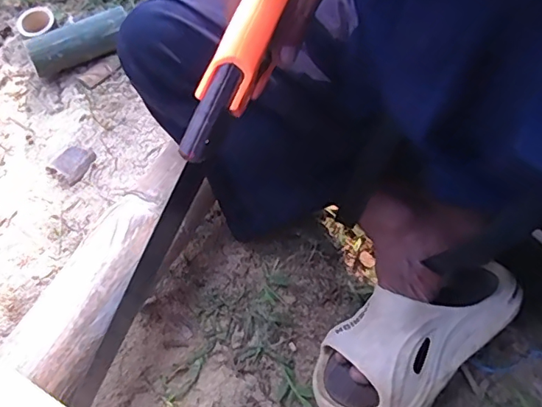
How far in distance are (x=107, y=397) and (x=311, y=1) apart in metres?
0.462

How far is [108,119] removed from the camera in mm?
701

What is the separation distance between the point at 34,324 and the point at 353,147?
337mm

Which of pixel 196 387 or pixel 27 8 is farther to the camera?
pixel 27 8

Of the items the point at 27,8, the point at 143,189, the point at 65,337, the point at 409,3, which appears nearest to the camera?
the point at 409,3

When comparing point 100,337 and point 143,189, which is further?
point 143,189

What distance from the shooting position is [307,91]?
0.459 m

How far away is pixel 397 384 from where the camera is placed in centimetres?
51.6

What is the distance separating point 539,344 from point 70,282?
54.2cm

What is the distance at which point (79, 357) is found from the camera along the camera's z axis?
0.436 metres

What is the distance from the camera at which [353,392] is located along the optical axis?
0.537 meters

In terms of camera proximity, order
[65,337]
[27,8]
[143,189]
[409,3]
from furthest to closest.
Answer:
[27,8], [143,189], [65,337], [409,3]

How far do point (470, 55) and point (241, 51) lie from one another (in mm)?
130

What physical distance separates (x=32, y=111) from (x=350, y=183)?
19.72 inches

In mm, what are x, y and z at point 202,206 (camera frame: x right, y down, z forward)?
(-81, 3, 559)

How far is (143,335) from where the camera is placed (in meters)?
0.576

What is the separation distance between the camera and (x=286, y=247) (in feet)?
2.146

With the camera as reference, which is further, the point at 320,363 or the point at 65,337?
the point at 320,363

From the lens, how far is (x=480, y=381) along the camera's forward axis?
623 millimetres

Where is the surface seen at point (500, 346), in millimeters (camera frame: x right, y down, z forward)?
(261, 165, 641)

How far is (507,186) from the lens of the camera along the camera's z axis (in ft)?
1.108

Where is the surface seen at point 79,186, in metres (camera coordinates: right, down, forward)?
(-0.269, -0.023, 0.654)

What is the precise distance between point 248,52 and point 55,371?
32.0 centimetres
